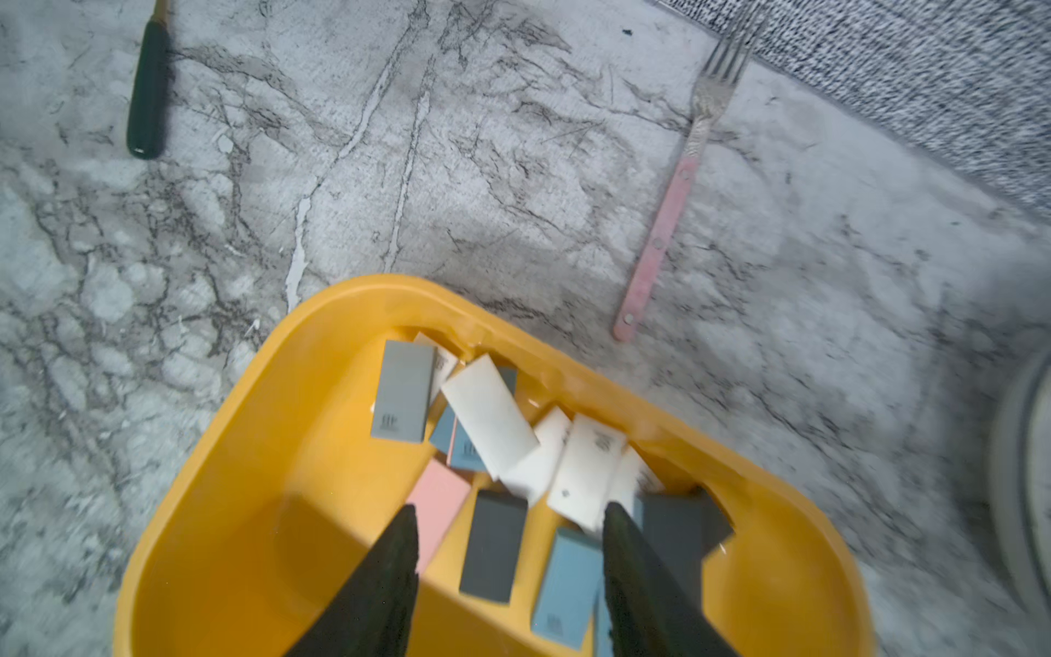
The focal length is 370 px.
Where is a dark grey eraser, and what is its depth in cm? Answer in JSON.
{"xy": [493, 547], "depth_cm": 17.2}
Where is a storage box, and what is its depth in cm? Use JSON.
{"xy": [217, 540], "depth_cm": 15.0}
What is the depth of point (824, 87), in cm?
24.8
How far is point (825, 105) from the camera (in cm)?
25.5
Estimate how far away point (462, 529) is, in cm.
18.4
